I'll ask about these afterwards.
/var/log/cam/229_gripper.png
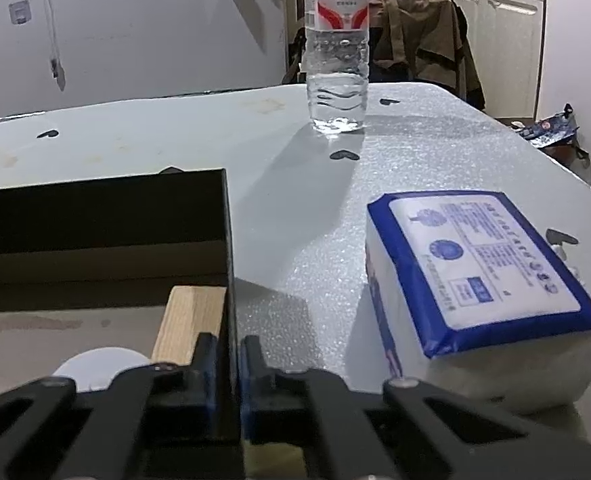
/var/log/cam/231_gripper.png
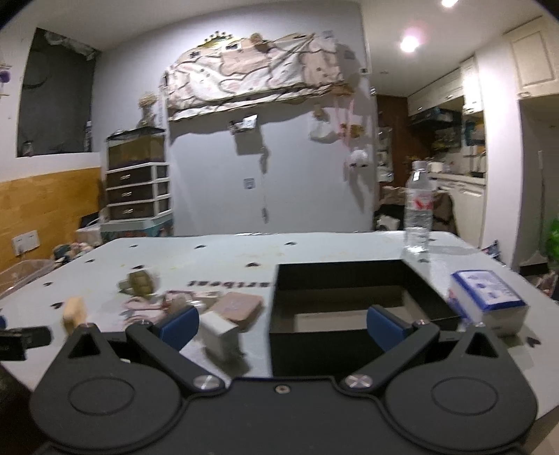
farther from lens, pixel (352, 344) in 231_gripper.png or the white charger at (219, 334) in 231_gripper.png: the white charger at (219, 334) in 231_gripper.png
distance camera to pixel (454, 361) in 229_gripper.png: 0.174 meters
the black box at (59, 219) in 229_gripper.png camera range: 0.261 meters
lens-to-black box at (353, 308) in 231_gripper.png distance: 0.368 meters
